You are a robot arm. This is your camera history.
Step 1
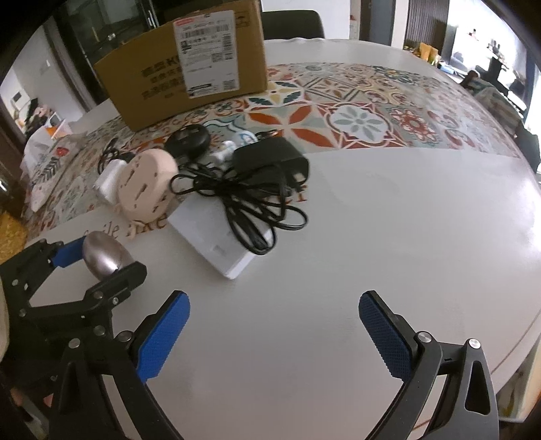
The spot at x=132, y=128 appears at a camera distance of 242 millimeters.
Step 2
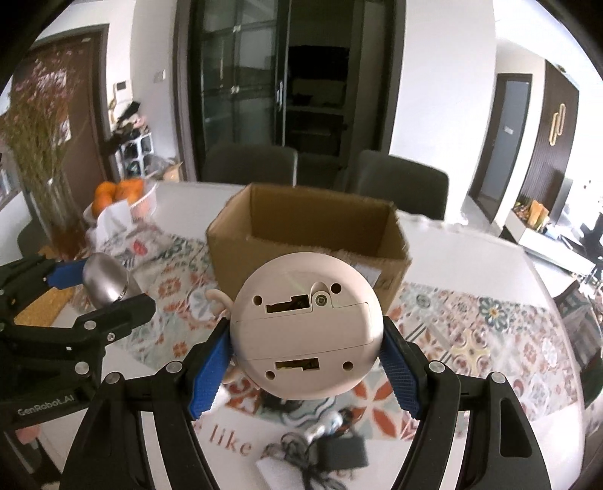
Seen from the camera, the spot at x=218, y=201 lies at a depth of 634 millimeters.
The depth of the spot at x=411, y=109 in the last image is 1039 millimeters.
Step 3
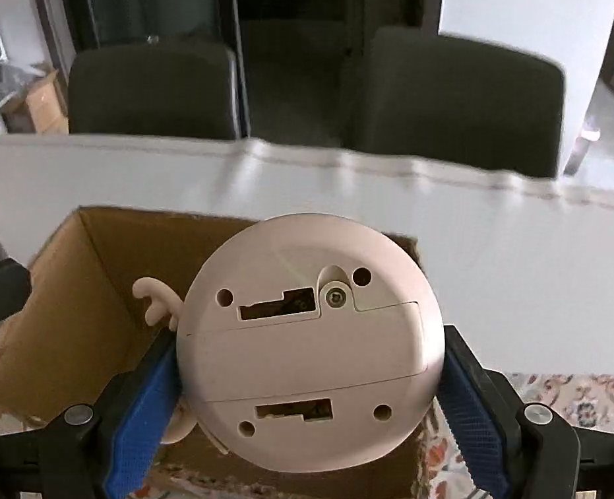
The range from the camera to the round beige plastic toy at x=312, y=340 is 94 millimeters.
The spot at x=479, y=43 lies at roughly 578 millimeters from the camera.
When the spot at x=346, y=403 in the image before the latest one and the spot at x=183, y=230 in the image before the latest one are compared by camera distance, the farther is the spot at x=183, y=230 in the image before the latest one.
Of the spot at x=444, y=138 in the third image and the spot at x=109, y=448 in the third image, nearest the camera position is the spot at x=109, y=448 in the third image.
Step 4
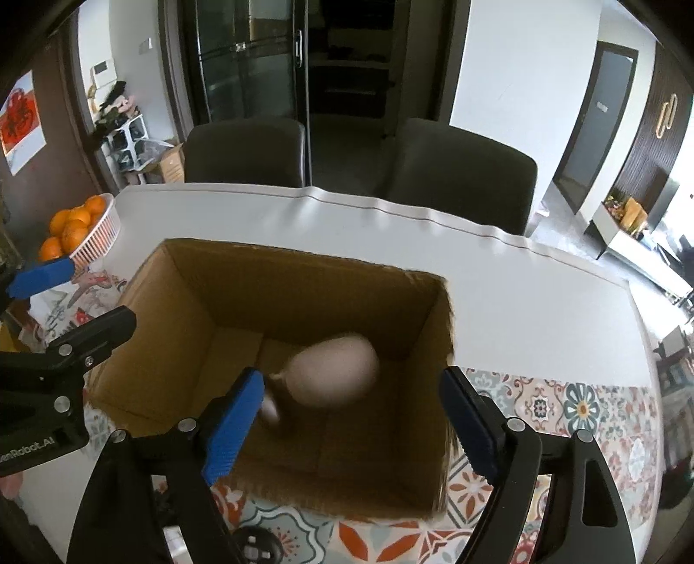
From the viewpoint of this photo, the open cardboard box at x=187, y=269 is 212 millimeters away.
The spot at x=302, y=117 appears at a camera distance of 1169 millimeters.
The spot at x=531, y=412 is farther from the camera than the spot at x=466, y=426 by 176 millimeters.
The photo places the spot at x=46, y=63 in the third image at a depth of 1415 millimeters.
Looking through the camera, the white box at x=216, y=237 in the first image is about 144 millimeters away.
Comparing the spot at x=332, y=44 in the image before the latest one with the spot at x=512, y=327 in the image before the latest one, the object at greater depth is the spot at x=332, y=44 in the image before the latest one.
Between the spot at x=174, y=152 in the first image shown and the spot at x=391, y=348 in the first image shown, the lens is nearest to the spot at x=391, y=348 in the first image shown.
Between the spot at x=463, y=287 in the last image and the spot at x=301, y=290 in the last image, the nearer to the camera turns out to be the spot at x=301, y=290 in the last image.
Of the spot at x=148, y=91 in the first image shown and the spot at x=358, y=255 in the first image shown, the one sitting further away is the spot at x=148, y=91 in the first image shown.
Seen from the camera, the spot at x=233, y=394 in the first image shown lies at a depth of 111 millimeters.
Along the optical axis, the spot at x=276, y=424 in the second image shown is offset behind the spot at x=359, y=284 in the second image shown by 134 millimeters.
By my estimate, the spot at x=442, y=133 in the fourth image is 511 millimeters from the camera.
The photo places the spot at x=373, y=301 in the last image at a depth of 208 millimeters.
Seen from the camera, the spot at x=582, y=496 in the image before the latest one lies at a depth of 234 millimeters.
